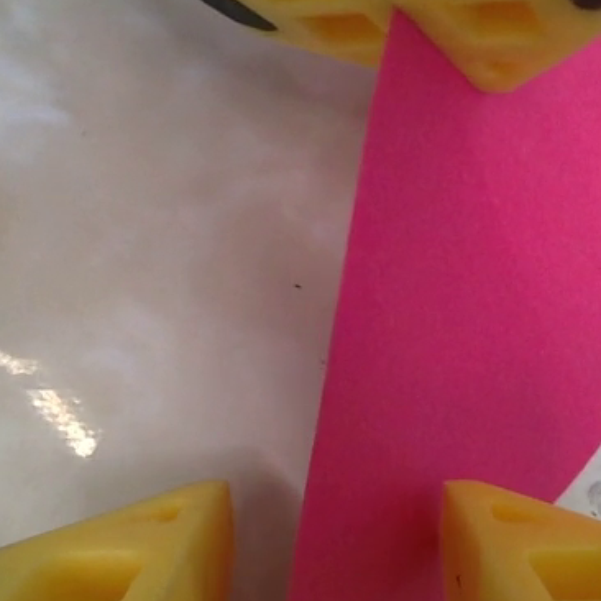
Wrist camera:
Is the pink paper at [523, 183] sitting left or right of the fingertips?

Right

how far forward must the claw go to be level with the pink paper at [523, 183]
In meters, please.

0.039 m

